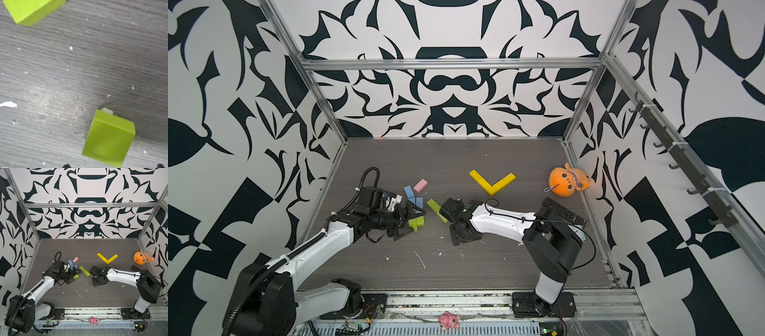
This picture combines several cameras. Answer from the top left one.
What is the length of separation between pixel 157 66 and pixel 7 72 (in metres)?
0.106

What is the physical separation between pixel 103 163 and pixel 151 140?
44 millimetres

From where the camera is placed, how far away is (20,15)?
0.303 ft

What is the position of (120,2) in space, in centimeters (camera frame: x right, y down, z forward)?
(2.3, -4.7, 8.9)

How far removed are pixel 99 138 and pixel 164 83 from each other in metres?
0.056

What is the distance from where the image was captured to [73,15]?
98 millimetres

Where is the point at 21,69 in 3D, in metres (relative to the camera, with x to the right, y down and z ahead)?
(-0.042, -0.009, 0.117)

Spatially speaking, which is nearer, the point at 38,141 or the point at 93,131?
the point at 93,131

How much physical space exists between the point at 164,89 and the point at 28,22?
0.314 ft

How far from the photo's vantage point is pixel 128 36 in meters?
0.092

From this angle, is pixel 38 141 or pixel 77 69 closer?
pixel 77 69

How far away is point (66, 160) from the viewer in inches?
5.05

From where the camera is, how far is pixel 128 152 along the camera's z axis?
0.112m

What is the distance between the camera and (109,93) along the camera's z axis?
105mm

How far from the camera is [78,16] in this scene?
0.098m

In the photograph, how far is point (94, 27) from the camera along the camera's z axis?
96 mm

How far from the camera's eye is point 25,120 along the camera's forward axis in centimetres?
12.7

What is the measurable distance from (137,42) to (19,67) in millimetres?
83

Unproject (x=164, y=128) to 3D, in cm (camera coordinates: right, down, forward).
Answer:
(6.0, 3.1, 10.0)

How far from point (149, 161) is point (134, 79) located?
6.5 cm
